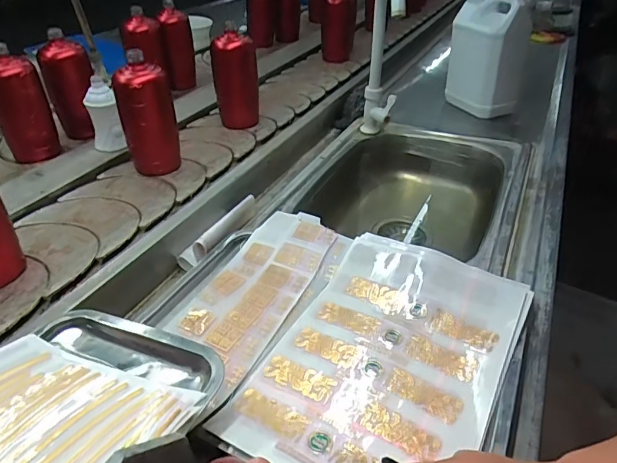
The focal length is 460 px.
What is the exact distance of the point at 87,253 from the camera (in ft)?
1.924

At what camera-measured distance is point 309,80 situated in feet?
3.718

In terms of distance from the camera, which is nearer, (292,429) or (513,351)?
(292,429)

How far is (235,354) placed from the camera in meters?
0.469

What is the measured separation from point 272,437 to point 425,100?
0.910 metres

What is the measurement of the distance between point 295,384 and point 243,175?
0.395 meters

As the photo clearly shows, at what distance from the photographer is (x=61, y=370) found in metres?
0.403

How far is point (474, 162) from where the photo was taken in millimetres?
875

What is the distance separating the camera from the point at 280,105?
0.996 m

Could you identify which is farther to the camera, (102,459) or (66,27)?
(66,27)

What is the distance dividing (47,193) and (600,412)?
1220 mm

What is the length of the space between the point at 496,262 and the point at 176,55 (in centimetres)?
89.6

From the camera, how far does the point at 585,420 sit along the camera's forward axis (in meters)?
1.039

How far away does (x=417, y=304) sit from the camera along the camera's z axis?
506 millimetres

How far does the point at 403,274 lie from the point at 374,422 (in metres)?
0.189

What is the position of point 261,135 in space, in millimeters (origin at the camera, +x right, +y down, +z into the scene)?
(-90, -185, 879)

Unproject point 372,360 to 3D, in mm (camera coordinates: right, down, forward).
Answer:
(63, 128, 452)

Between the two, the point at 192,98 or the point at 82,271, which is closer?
the point at 82,271

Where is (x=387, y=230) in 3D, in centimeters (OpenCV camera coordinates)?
(13.8, -0.2, 79.3)

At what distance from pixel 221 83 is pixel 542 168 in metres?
0.613

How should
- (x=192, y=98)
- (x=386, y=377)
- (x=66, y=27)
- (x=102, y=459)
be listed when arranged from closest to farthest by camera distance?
(x=102, y=459) < (x=386, y=377) < (x=192, y=98) < (x=66, y=27)

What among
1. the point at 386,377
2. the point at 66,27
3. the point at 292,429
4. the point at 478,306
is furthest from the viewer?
the point at 66,27

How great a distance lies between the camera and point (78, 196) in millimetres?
704
